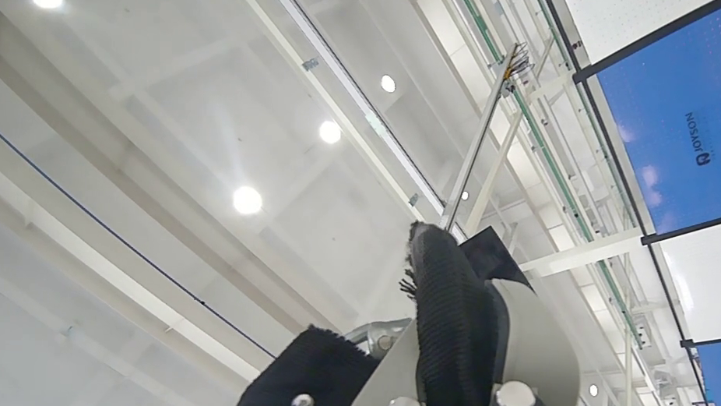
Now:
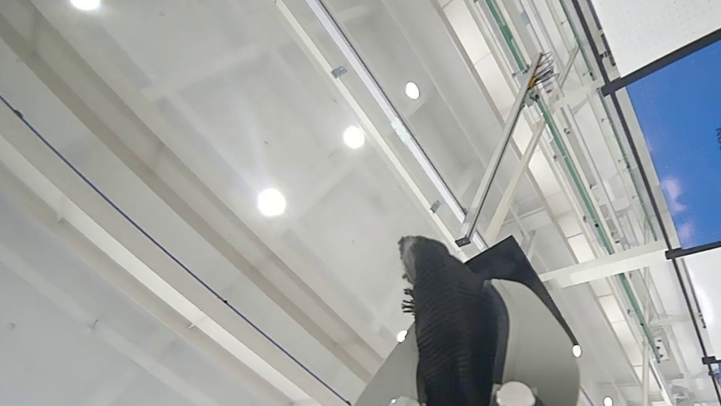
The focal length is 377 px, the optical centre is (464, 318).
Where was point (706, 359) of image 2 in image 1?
[684, 342]
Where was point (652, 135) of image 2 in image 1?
[625, 122]
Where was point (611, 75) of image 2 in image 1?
[582, 63]
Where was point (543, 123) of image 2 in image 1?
[520, 114]
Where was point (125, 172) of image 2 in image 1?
[94, 173]
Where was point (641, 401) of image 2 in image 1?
[625, 388]
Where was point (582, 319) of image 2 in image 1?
[565, 308]
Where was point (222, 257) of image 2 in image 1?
[197, 257]
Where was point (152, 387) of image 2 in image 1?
[131, 392]
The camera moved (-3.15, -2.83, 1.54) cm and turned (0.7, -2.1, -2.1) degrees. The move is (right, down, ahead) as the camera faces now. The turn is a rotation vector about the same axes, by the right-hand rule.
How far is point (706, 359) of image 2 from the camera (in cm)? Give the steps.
Match in image 1: (684, 342)
Lens distortion: too large to triangulate
Depth by eye: about 375.6 cm
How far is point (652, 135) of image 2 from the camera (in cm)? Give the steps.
Match in image 1: (625, 122)
Lens distortion: too large to triangulate
Depth by eye: about 251.2 cm
